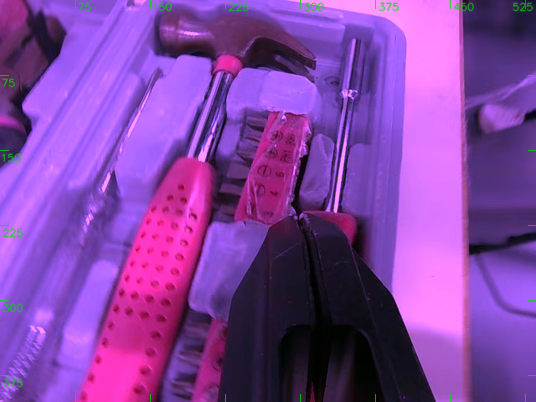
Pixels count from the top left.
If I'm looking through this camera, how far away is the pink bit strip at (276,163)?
0.112 meters.
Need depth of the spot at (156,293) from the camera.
0.094 meters.
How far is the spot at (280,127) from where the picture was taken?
0.118 meters.
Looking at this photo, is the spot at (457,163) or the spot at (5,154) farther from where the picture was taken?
The spot at (457,163).
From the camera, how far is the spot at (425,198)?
0.129 meters.
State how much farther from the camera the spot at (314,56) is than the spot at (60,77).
0.022 meters.
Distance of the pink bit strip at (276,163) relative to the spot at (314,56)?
0.063 meters.
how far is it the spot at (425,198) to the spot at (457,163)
0.024 meters.
